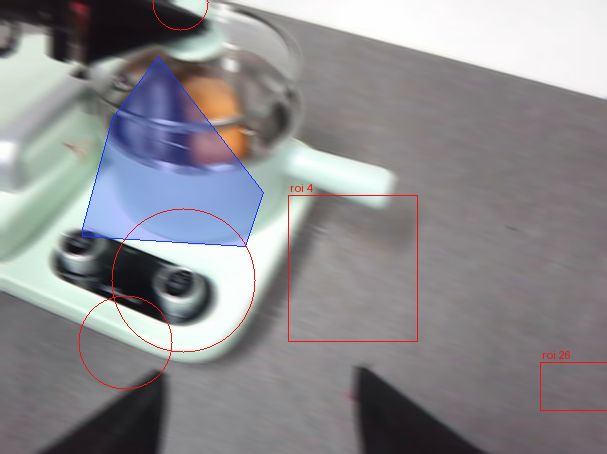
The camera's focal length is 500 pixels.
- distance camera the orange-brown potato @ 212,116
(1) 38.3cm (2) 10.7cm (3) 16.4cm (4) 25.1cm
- 1
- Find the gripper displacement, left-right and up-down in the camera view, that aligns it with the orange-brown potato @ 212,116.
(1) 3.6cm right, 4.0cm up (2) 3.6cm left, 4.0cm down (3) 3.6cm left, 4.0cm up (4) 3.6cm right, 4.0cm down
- 3
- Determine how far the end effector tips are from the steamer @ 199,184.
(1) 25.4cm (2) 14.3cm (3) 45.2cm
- 1
